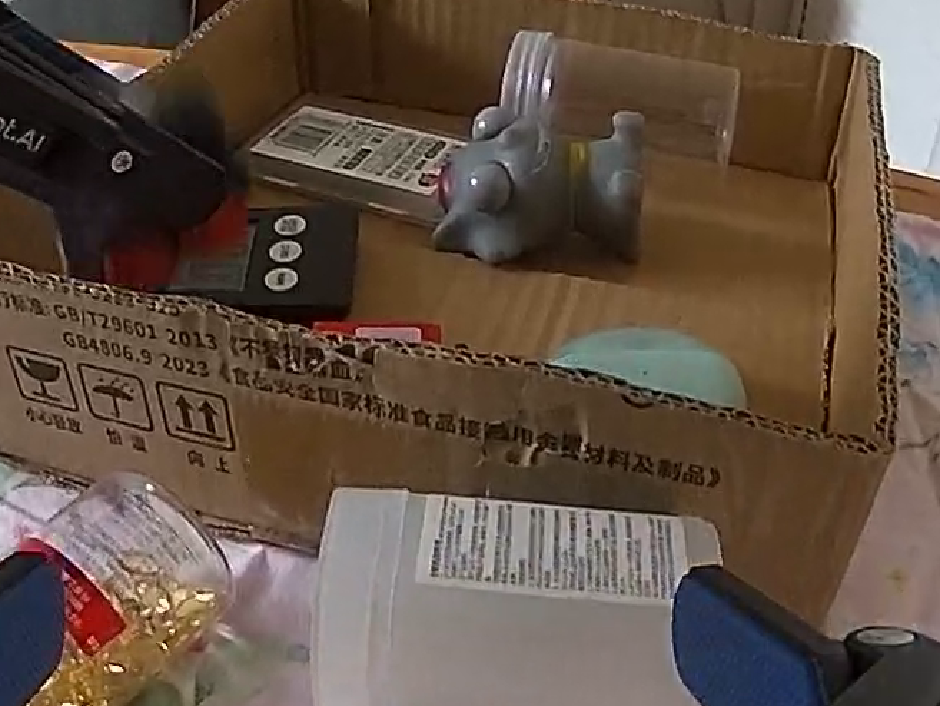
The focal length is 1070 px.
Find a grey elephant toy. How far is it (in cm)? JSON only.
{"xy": [515, 188], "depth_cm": 35.1}
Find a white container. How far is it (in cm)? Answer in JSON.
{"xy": [475, 633], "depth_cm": 20.1}
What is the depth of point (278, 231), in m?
0.36
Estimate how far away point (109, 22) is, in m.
1.07
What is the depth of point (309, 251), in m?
0.35
